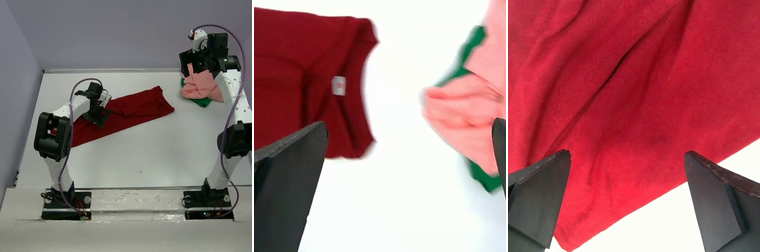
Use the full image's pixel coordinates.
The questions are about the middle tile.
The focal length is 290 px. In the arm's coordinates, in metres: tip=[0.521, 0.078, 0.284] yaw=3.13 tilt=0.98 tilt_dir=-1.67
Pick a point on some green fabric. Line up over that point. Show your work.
Green fabric: pixel (483, 177)
Going straight down, the gripper lands at: (394, 120)
Error right in the picture ≈ 0.118 m
Error up in the picture ≈ -0.078 m
Picture right, in the arm's axes = (cos(yaw), sin(yaw)) = (cos(3.13), sin(3.13)) = (-1.000, 0.012)
Picture up, in the arm's axes = (-sin(yaw), cos(yaw)) = (-0.012, -1.000)
Move = error right × picture right + error up × picture up = 0.118 × (-1.000, 0.012) + (-0.078) × (-0.012, -1.000) = (-0.117, 0.079) m
Target = tip + move = (0.521, 0.078) + (-0.117, 0.079) = (0.404, 0.157) m
Length of the move = √((-0.117)² + 0.079²) = 0.141 m
Lined up already (within 0.02 m)? 0.141 ≥ 0.02, so no
